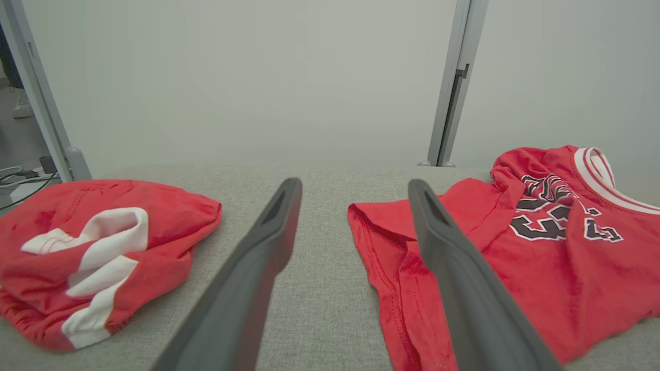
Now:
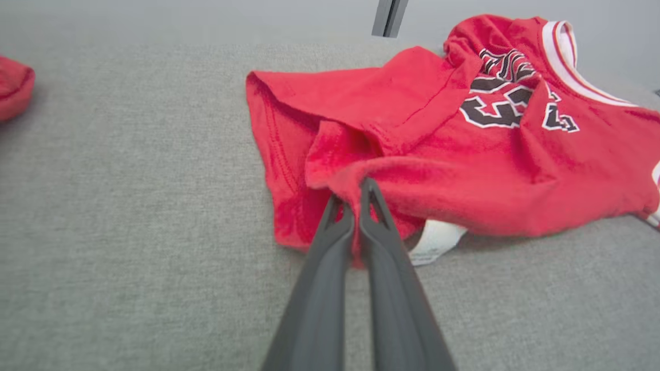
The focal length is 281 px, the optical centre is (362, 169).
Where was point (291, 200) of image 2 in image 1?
[390, 295]
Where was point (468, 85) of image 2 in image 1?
[514, 206]
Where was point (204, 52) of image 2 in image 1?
[316, 188]
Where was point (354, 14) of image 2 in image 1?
[411, 147]
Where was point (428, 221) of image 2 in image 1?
hidden
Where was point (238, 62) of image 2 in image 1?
[339, 195]
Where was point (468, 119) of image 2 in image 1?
[517, 233]
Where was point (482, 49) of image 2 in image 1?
[523, 175]
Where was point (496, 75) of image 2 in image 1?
[538, 196]
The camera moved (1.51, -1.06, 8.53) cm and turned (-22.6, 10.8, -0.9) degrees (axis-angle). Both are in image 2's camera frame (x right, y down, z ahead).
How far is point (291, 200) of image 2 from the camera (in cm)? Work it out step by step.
Match in image 1: (390, 295)
Lens distortion: small
Without the rotation = (390, 295) rotated by (22.6, -10.8, 0.9) degrees = (335, 176)
Parallax in x = 335 - 291 = 44 px
Pixels from centre = 335 - 362 = -27 px
Depth = (focal length * move right - pixels from centre * move ahead) / parallax = (281 * 1.51 - (-27) * 8.53) / 44 = (424.31 - (-230.31)) / 44 = 654.62 / 44 = 14.9 cm
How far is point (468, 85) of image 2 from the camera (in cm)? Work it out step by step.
Match in image 1: (514, 206)
Lens distortion: small
Without the rotation = (514, 206) rotated by (22.6, -10.8, 0.9) degrees = (454, 96)
Parallax in x = 454 - 468 = -14 px
Pixels from centre = 454 - 362 = 92 px
Depth = (focal length * move right - pixels from centre * move ahead) / parallax = (281 * 1.51 - 92 * 8.53) / (-14) = (424.31 - 784.76) / (-14) = -360.45 / (-14) = 25.7 cm
